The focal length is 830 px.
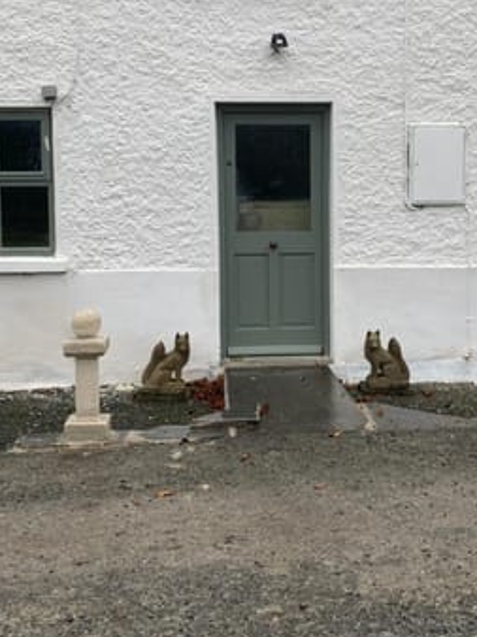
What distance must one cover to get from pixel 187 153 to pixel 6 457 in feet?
10.2

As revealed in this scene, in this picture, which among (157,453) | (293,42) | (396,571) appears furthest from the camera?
(293,42)

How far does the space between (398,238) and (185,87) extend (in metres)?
2.40

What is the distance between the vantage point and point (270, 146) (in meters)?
7.70

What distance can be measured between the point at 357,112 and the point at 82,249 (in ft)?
9.23

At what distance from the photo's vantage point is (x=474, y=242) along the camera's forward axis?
7601mm

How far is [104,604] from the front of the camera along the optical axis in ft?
12.4

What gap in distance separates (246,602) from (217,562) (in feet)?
1.36

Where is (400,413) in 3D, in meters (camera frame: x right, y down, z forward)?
(1.31, 0.76, 6.71)

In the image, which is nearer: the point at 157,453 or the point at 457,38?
the point at 157,453

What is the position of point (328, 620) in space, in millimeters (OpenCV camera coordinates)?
(382, 1254, 3569)

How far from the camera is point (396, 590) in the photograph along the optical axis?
3796mm

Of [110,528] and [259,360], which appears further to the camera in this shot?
[259,360]

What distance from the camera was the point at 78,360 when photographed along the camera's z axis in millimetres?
6185

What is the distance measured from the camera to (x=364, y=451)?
18.8 ft

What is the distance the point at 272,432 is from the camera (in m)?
6.18

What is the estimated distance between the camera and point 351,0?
23.9ft

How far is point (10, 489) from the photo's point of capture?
207 inches

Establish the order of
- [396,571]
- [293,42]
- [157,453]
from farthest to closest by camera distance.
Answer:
[293,42] → [157,453] → [396,571]

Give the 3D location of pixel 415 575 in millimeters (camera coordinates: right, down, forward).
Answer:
(827, 1188, 3932)

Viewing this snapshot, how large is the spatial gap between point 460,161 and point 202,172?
239 cm

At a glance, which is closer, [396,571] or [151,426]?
[396,571]

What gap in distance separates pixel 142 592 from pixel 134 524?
77cm
